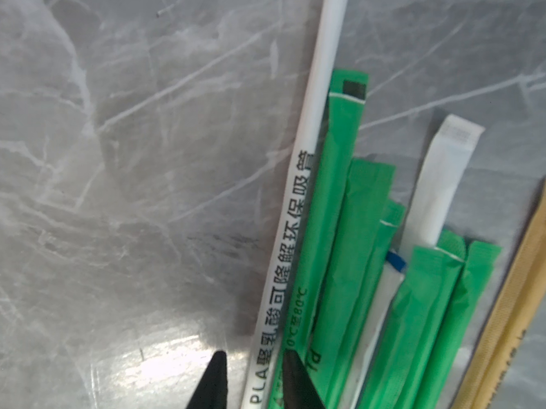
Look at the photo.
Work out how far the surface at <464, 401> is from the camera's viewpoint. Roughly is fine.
12 cm

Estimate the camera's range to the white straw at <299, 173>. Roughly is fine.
10 cm

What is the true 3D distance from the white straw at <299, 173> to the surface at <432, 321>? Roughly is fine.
7 cm

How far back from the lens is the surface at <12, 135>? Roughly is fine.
9 cm

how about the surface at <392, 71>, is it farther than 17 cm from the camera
no

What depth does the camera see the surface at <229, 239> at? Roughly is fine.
10 cm

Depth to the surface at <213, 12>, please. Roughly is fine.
9 cm

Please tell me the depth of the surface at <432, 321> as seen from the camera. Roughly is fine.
10 cm

